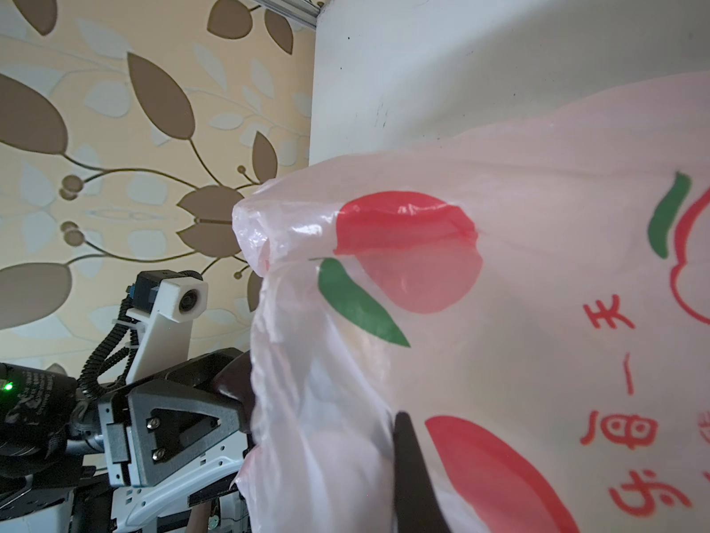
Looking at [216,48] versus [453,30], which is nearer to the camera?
[453,30]

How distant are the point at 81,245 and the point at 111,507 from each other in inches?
21.94

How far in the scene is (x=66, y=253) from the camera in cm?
63.7

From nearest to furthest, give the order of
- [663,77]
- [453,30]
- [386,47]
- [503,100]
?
[663,77], [503,100], [453,30], [386,47]

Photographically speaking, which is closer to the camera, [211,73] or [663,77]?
[663,77]

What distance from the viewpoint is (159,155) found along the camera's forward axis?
2.211 ft

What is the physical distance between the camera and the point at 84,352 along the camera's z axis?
26.77 inches

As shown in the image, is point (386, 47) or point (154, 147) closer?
point (386, 47)

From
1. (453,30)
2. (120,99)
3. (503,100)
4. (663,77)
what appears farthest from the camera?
(120,99)

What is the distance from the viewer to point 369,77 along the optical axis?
0.454 metres

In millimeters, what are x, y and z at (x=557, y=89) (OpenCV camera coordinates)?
(161, -131, 219)

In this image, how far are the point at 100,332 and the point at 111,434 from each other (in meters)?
0.555

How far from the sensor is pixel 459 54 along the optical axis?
0.994 feet

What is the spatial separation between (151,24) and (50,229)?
1.355 ft

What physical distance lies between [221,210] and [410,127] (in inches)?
21.28

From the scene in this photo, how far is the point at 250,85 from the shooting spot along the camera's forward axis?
2.388 ft

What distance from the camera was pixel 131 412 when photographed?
242 millimetres

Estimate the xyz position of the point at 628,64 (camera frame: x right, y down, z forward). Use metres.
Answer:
(0.184, -0.127, 0.179)

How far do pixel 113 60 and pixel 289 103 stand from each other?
0.332 metres

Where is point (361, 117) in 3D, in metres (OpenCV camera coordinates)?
(0.014, -0.221, 0.474)

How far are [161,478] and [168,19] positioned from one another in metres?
0.761

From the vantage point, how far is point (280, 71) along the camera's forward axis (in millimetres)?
751

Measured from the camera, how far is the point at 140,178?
66.6 centimetres
